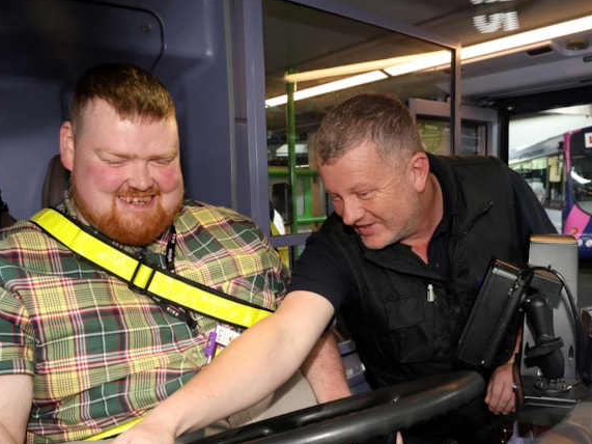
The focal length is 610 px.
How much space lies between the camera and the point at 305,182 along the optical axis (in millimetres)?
4241

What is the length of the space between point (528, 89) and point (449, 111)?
3517 millimetres

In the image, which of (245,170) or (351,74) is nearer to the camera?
(245,170)

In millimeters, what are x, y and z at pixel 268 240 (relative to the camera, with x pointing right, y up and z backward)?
(-91, -68, -2136)

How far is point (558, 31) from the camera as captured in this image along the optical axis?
4.80m

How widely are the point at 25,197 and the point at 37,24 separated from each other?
0.64 m

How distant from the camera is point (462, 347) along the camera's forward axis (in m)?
1.58

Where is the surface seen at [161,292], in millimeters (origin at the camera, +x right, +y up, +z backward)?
(-367, -197, -1707)

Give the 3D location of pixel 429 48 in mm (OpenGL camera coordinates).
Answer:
(1003, 1267, -4669)

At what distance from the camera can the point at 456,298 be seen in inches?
77.7

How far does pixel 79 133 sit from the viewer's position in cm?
188

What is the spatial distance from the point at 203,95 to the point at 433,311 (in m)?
1.46

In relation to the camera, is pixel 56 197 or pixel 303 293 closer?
pixel 303 293

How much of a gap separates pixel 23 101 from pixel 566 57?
189 inches

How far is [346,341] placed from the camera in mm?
3038

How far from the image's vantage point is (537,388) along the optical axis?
53.4 inches

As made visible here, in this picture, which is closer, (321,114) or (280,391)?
(280,391)

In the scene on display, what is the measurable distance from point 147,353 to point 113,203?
17.5 inches

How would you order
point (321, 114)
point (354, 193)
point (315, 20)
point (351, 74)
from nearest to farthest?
point (354, 193)
point (315, 20)
point (351, 74)
point (321, 114)

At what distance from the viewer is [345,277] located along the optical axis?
1894 millimetres

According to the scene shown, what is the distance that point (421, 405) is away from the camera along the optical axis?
2.60 feet

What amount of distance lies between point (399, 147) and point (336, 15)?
144cm

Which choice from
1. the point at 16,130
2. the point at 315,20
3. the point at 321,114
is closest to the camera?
the point at 16,130
